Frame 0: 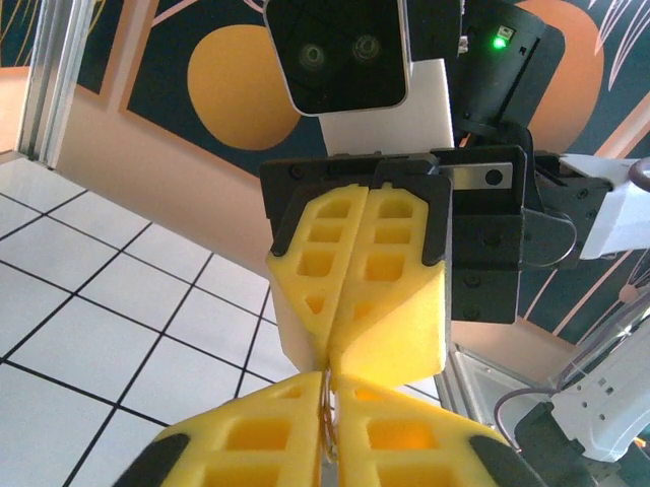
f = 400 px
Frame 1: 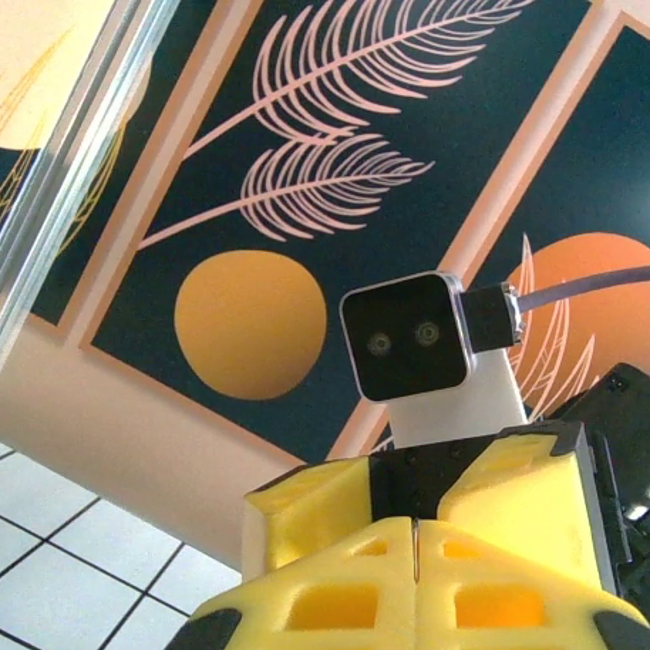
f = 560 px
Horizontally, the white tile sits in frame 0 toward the left.
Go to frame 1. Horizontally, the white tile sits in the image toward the left.
